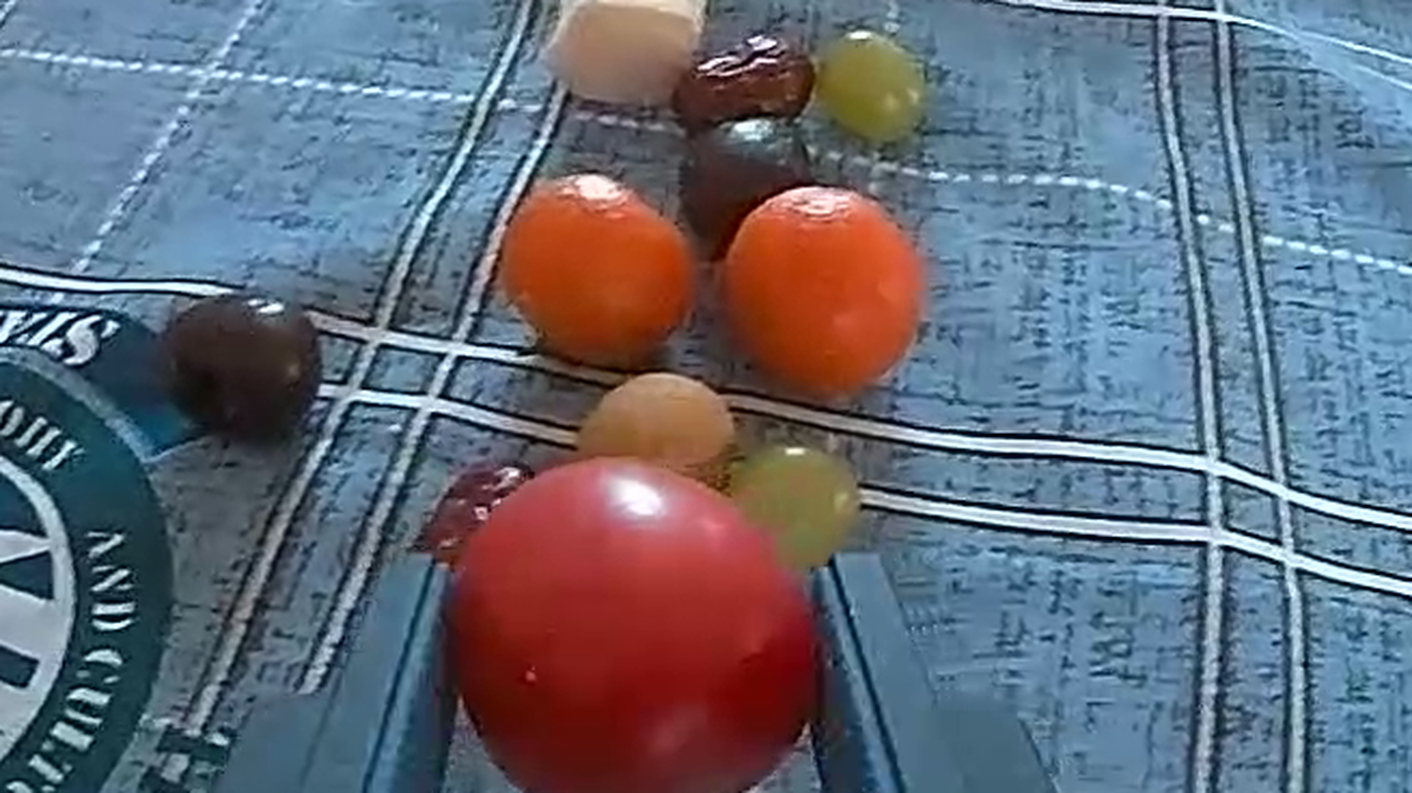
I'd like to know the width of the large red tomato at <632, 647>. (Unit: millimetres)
approx. 30 mm
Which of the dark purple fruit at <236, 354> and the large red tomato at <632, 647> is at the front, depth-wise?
the large red tomato
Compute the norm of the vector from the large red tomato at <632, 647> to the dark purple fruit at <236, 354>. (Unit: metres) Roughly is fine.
approx. 0.13 m
